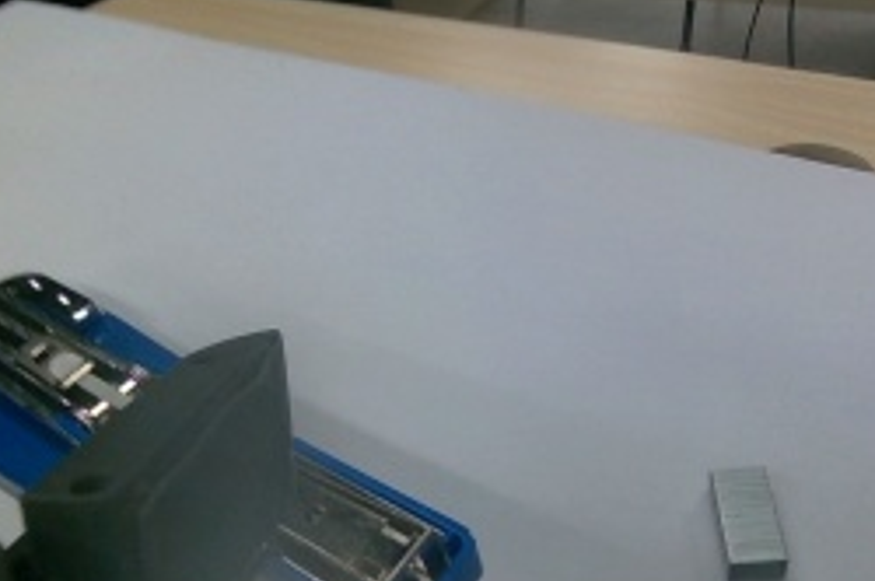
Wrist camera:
**Question:** Find the true width of the staple strip.
**Answer:** about 14 millimetres

**Question:** What's the camera's distance to the staple strip?
**Answer:** about 168 millimetres

**Question:** How long is the staple strip?
**Answer:** about 25 millimetres

